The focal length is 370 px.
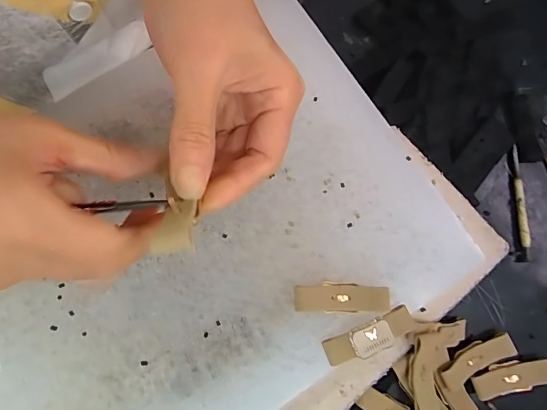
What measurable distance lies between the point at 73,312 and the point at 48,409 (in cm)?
5.6

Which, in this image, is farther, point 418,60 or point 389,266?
point 418,60

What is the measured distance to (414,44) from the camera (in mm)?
317

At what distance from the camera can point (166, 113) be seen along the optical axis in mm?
260

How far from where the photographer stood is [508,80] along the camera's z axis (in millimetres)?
334

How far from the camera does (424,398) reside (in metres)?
0.279

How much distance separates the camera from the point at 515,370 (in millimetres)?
301

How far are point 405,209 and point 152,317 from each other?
0.185m

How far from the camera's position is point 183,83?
0.151m

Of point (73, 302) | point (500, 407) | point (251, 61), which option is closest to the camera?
point (251, 61)

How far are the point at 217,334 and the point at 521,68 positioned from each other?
1.112 feet

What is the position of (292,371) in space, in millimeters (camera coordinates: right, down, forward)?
(10, 103, 247)

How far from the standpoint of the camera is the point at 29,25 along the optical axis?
17.7 cm

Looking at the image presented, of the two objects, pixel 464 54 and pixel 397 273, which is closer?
pixel 397 273

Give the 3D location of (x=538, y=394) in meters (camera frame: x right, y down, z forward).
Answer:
(0.188, 0.134, 0.301)

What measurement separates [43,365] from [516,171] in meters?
0.378

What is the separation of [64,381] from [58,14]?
216 millimetres

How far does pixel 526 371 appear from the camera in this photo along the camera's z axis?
30.2 centimetres

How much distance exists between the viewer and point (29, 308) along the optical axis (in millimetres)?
233

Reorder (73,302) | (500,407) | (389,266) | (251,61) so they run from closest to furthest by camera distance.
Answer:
(251,61)
(73,302)
(389,266)
(500,407)

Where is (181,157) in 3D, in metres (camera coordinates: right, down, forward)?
(-0.041, -0.021, 0.160)

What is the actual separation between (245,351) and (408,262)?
0.123 meters

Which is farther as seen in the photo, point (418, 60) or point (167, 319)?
point (418, 60)
